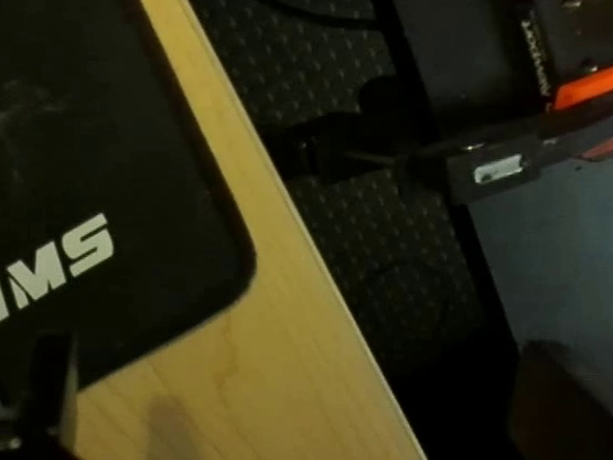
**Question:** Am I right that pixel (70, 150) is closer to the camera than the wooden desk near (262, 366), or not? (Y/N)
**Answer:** Y

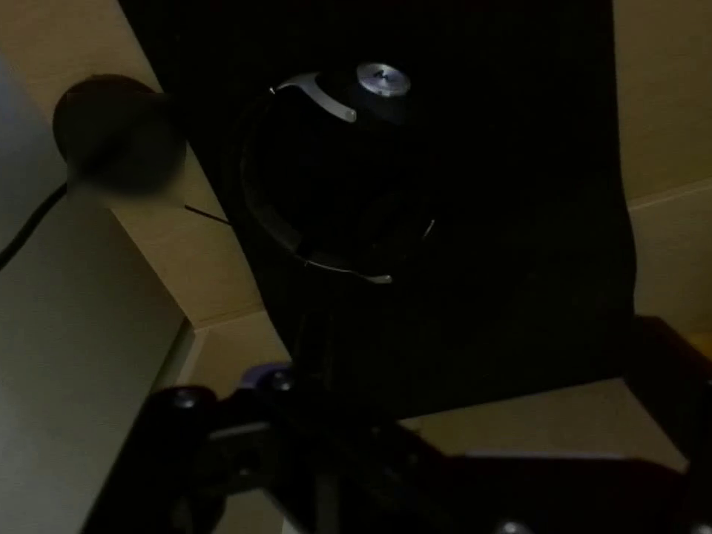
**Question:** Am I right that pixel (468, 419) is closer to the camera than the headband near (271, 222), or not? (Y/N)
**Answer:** N

